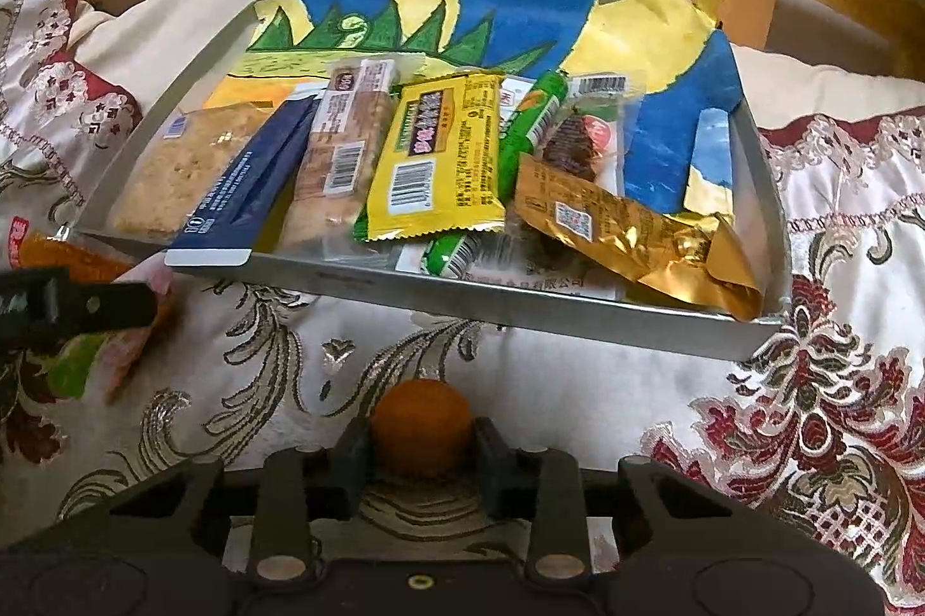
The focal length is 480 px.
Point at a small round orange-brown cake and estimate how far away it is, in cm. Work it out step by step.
Pixel: (421, 434)
Opposite edges: (371, 429), (474, 429)
Size in pixels = 474 − 371 = 103 px
Actual size ≈ 2.8 cm
Distance from the camera = focal length × actual size ÷ size in pixels = 480 × 2.8 ÷ 103 = 13.0 cm
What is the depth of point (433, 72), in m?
0.267
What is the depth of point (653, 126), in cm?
21.8
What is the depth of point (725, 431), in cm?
14.3
